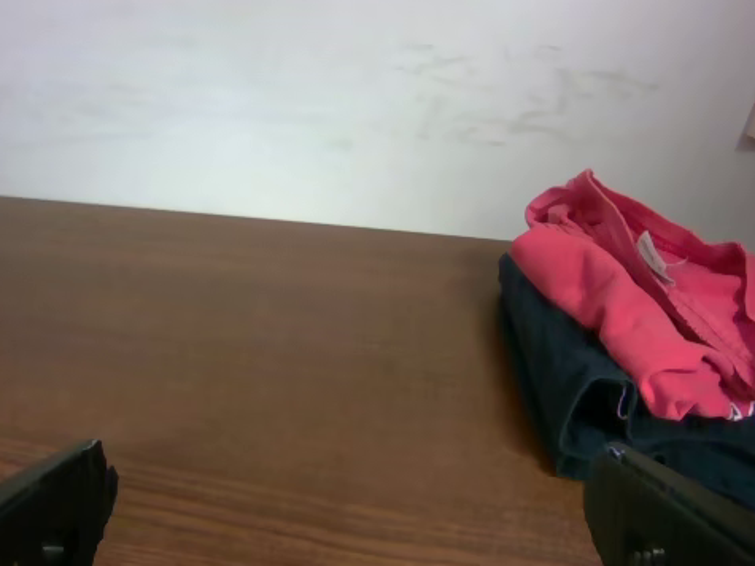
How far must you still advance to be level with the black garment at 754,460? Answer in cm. 15.6
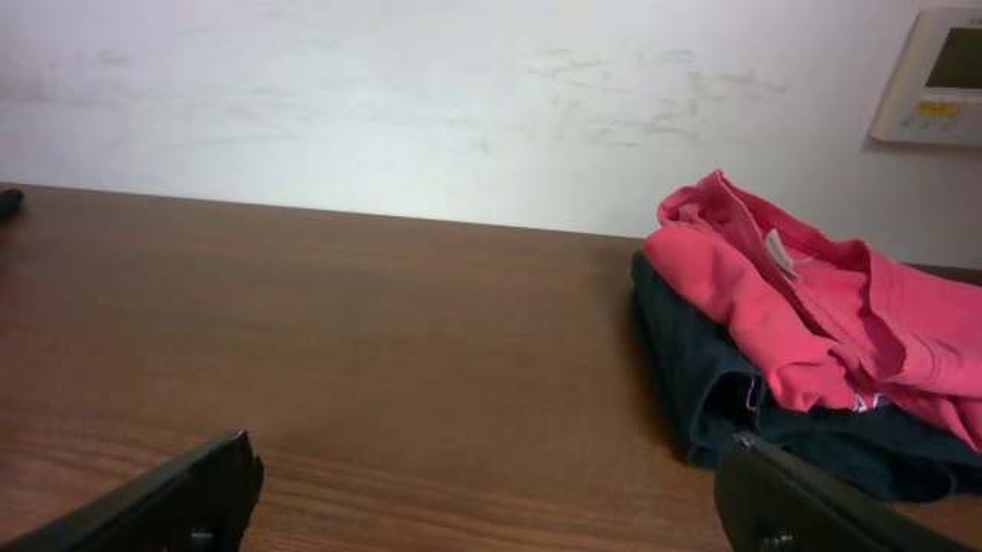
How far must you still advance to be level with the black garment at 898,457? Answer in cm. 15.1
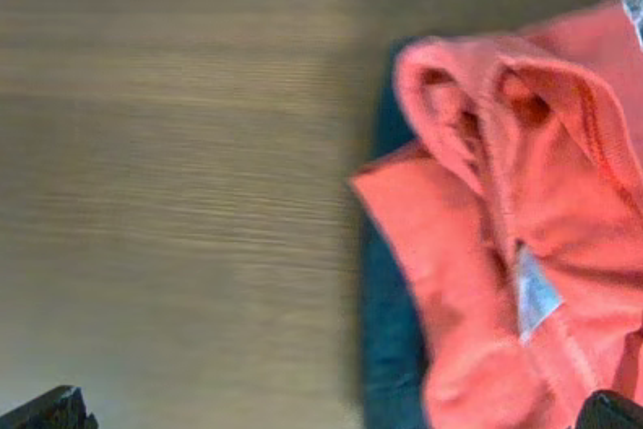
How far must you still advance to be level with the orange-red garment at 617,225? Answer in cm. 15.1
